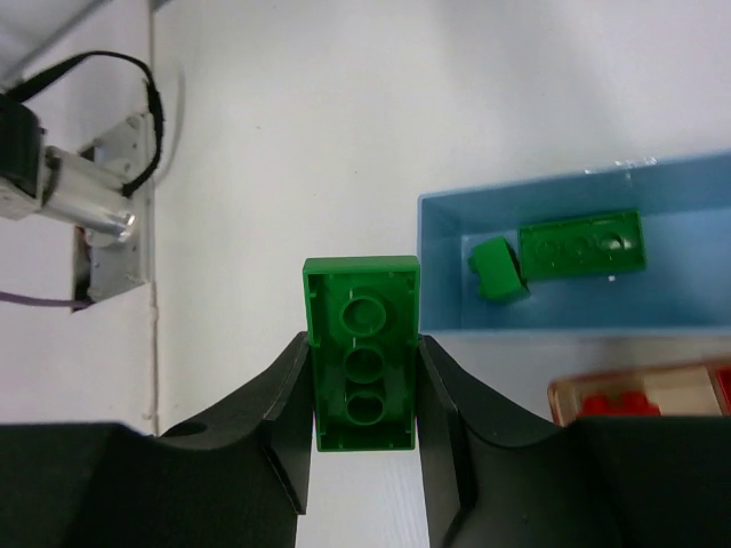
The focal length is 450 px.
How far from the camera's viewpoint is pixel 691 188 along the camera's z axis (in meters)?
0.211

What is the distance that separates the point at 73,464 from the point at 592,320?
0.843 feet

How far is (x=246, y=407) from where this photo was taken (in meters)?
0.086

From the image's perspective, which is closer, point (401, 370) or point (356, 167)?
point (401, 370)

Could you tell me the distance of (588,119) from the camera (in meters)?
0.273

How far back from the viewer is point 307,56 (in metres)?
0.397

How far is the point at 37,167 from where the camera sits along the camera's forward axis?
14.58 inches

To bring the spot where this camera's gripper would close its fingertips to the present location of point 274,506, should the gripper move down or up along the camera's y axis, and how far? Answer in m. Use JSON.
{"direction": "down", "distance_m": 0.018}

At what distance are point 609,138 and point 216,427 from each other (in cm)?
27.6

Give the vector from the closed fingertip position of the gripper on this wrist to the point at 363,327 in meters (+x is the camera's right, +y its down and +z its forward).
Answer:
(0.000, -0.008, -0.021)

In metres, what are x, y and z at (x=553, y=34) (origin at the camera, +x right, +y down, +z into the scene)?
(0.119, -0.162, 0.294)

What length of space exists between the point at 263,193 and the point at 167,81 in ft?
0.721

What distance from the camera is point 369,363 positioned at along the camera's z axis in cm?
13.3

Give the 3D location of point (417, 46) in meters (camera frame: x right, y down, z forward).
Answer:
(0.034, -0.180, 0.343)

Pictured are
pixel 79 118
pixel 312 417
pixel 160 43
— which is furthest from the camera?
pixel 79 118

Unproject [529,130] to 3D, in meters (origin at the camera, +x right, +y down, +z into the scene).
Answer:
(0.101, -0.096, 0.289)

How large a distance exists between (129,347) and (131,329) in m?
0.017

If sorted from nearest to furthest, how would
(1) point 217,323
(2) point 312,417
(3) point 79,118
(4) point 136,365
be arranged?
(2) point 312,417 < (1) point 217,323 < (4) point 136,365 < (3) point 79,118

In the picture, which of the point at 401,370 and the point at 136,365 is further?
the point at 136,365

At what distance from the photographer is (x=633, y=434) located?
0.110 ft

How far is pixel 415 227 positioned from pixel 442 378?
221 millimetres

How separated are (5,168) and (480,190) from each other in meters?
0.363

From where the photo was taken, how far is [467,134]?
12.19 inches

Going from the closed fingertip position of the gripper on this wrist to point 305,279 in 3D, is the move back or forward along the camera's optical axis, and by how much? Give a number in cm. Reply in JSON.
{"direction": "back", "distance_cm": 2.7}

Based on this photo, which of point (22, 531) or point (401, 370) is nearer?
point (22, 531)

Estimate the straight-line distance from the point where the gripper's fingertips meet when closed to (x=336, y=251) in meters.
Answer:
0.199

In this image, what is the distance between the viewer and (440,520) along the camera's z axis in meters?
0.095
